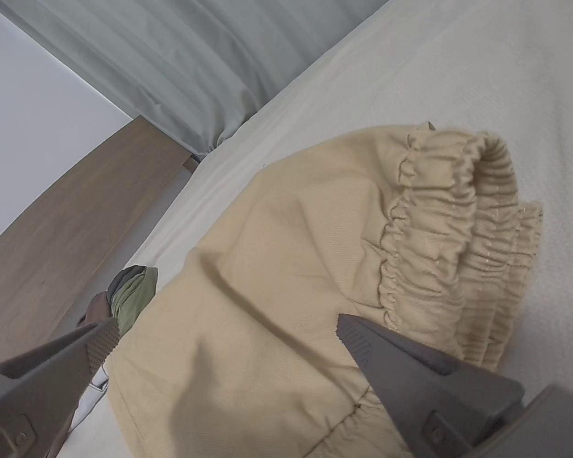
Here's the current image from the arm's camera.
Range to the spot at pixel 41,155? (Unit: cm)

66.1 cm.

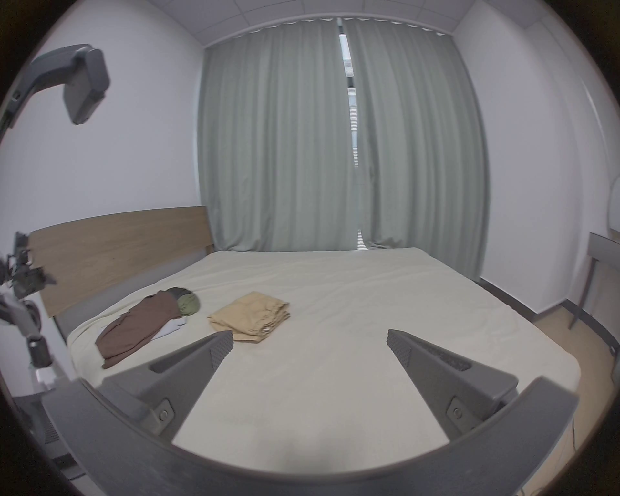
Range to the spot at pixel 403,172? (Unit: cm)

119.2 cm.

